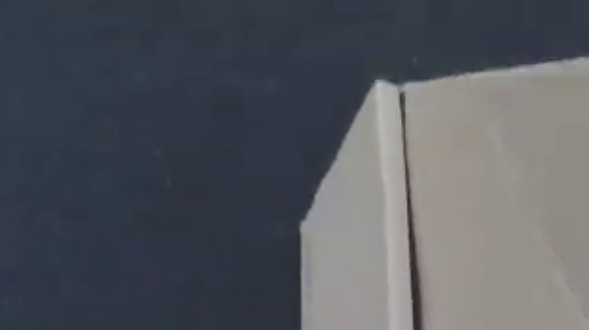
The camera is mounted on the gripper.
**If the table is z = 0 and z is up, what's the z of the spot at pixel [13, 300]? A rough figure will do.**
Its height is 0 centimeters.

